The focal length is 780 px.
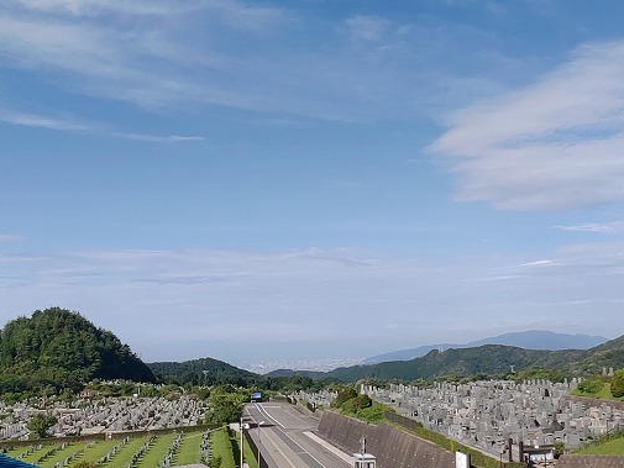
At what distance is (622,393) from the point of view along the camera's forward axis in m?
43.2

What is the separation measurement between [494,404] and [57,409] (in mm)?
50411

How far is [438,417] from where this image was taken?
137 feet

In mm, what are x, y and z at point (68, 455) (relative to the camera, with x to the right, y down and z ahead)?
(-14625, 13479, 50102)

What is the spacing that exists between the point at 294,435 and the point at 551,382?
823 inches

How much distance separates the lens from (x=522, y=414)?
3940 centimetres

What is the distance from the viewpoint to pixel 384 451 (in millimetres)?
44513

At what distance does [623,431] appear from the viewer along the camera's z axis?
108ft

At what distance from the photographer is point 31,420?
65.1 meters

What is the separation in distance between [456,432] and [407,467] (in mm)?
3573

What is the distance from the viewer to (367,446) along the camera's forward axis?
48.2m

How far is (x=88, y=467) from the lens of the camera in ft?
92.9

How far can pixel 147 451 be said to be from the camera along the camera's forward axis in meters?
50.2

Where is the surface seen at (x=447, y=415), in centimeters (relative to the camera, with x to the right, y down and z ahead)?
(749, 982, 4209)

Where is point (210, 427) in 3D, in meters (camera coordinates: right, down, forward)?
(-7.86, 15.59, 64.74)
